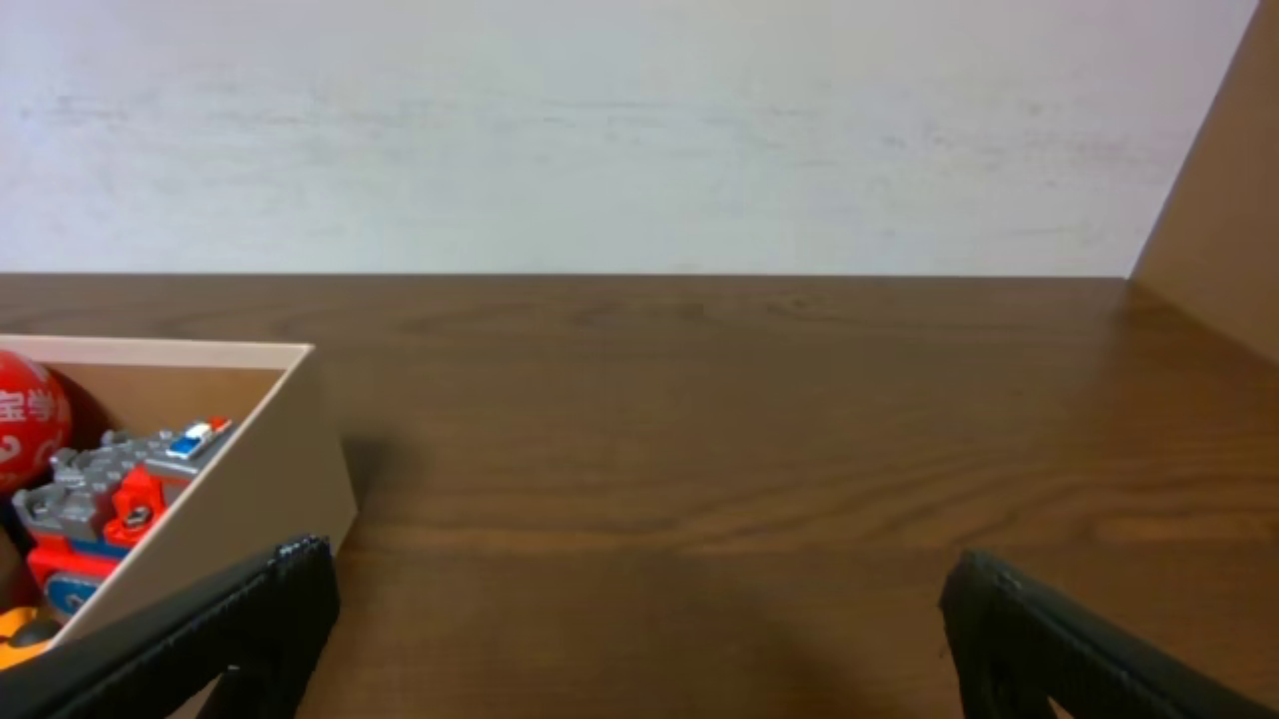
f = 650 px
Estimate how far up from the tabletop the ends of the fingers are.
172 mm
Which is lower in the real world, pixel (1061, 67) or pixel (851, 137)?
pixel (851, 137)
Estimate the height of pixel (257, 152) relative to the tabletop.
110 mm
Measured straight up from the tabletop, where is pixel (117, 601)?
103 mm
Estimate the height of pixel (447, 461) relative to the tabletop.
0 mm
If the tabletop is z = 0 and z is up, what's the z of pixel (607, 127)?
135 mm
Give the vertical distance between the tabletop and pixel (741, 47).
199 mm
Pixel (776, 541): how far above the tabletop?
0 mm
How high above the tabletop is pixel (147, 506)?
67 mm
